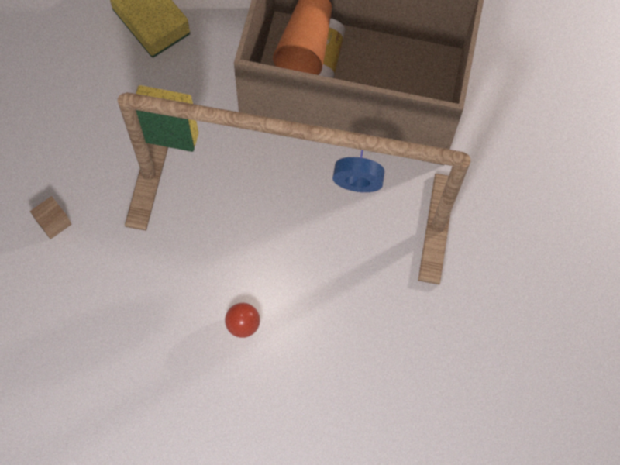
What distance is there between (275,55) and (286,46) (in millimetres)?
28

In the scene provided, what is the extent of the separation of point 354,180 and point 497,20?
0.42 metres

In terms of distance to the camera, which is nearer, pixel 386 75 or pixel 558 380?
pixel 558 380

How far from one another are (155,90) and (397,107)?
31.4 cm

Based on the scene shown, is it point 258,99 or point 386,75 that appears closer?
point 258,99

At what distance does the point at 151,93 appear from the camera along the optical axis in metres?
1.23

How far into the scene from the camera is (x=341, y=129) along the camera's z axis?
1.41 m

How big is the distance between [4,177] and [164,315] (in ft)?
1.01

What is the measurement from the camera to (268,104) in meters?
1.39

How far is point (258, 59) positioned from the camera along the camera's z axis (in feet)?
4.80

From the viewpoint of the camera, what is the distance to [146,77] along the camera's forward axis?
58.43 inches

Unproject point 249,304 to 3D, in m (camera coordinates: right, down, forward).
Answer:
(-0.079, 0.095, 1.327)

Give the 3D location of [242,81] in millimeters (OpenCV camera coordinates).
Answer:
(-89, -200, 1343)

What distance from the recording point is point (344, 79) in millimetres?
1486

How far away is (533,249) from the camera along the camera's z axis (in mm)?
1399

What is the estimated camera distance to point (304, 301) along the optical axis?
53.81 inches

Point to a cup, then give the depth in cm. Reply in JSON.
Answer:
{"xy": [304, 35], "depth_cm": 137.4}

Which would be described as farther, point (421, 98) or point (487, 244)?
point (487, 244)
